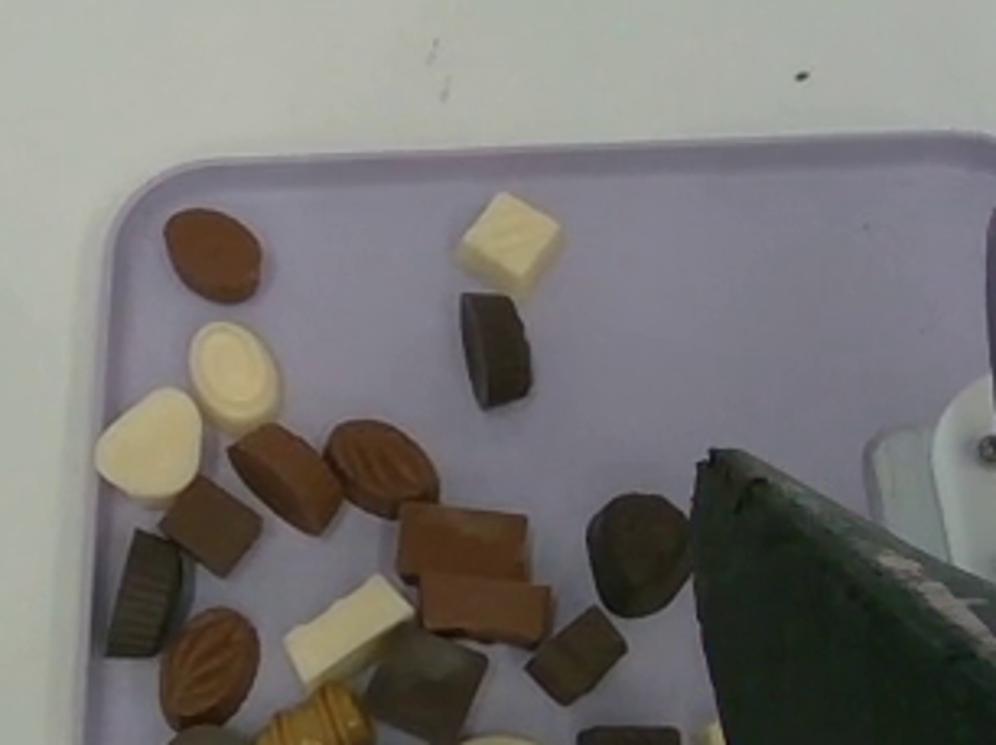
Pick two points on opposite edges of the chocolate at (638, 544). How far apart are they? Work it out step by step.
Physical span ≈ 3.3 cm
Edges: (632, 492), (646, 612)
Apparent span = √((646 − 632)² + (612 − 492)²) = 121 px
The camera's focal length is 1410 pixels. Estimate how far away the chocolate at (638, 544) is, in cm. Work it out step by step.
Distance from the camera = focal length × physical span / apparent span = 1410 × 3.3 / 121 = 38.5 cm
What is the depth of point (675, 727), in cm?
37.7
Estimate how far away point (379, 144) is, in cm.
47.8
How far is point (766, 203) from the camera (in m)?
0.46
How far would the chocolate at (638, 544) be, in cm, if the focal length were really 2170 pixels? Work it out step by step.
Distance from the camera = focal length × physical span / apparent span = 2170 × 3.3 / 121 = 59.2 cm
